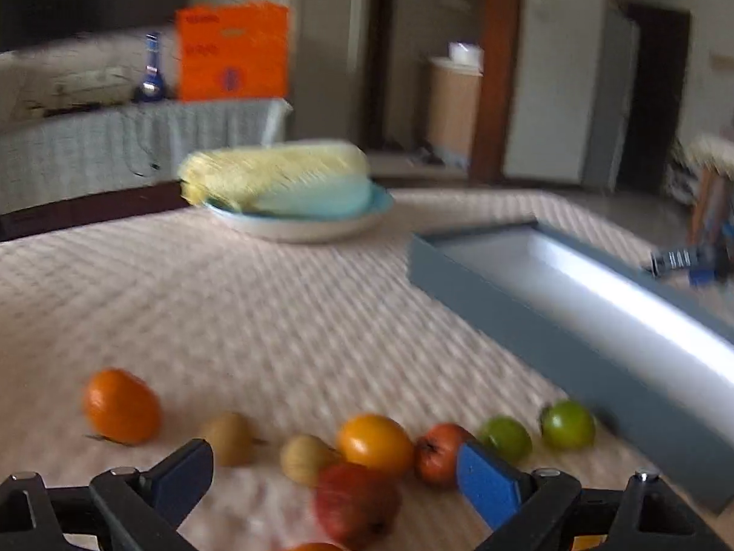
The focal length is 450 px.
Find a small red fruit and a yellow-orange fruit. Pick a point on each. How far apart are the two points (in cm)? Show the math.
Small red fruit: pixel (442, 453), depth ≈ 19.0 cm
Yellow-orange fruit: pixel (375, 444), depth ≈ 19.2 cm
Difference in the image plane ≈ 3.0 cm
Depth difference = 19.2 - 19.0 = 0.2 cm
Straight-line distance = √(difference in the image plane² + depth difference²) = √(3.0² + 0.2²) = 3.0 cm
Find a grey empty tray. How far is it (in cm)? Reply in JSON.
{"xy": [579, 319], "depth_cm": 33.9}
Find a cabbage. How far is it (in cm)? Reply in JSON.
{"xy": [286, 177], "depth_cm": 43.4}
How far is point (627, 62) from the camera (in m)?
2.426
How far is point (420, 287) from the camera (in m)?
0.364
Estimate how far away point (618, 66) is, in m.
2.415
